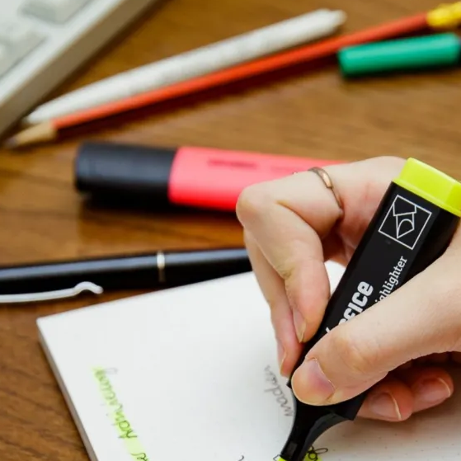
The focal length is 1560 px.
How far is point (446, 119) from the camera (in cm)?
52.8
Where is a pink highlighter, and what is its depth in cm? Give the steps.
Position in the image: (176, 176)
Endpoints: (76, 178), (337, 162)
Apparent span = √((337 − 76)² + (178 − 162)²) = 261 px
Physical span ≈ 8.3 cm
Distance = focal length × physical span ÷ apparent span = 1560 × 8.3 ÷ 261 = 49.6 cm
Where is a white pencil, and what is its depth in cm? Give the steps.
Position in the image: (195, 63)
Endpoints: (25, 119), (345, 16)
Apparent span = √((345 − 25)² + (119 − 16)²) = 336 px
Physical span ≈ 11.5 cm
Distance = focal length × physical span ÷ apparent span = 1560 × 11.5 ÷ 336 = 53.4 cm
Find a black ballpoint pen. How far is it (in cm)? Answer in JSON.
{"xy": [78, 277], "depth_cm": 47.3}
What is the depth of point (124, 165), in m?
0.50
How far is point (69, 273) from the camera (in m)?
0.47
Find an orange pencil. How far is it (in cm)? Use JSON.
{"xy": [249, 70], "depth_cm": 53.6}
